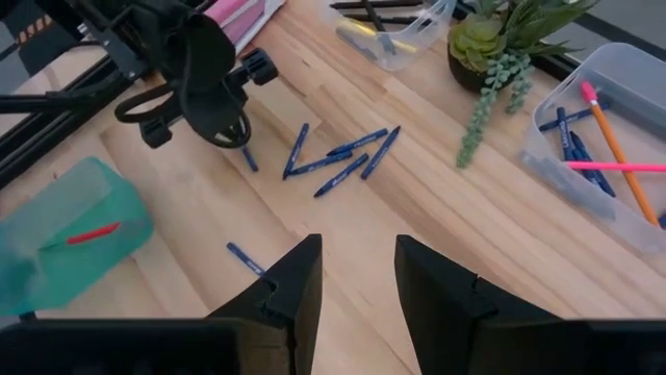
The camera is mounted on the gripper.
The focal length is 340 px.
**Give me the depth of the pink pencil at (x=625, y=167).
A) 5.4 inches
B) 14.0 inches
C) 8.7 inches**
B

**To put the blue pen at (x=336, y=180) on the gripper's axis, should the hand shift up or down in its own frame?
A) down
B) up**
A

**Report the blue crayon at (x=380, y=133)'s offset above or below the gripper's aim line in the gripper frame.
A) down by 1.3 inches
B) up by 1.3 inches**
A

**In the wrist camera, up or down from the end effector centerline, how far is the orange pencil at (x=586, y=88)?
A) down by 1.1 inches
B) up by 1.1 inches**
B

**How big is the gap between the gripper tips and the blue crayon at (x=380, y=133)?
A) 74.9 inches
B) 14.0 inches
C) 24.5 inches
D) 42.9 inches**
B

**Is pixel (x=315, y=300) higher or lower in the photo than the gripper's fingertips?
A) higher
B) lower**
B

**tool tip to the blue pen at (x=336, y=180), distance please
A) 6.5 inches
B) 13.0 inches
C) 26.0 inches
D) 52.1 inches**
B

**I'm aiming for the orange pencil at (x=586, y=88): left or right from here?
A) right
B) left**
A

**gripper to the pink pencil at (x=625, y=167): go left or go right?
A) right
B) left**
A

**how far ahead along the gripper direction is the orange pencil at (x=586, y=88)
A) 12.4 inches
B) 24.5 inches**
A

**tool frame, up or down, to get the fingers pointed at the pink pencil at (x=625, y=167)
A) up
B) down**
B

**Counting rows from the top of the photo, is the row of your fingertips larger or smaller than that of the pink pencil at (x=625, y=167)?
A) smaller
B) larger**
B

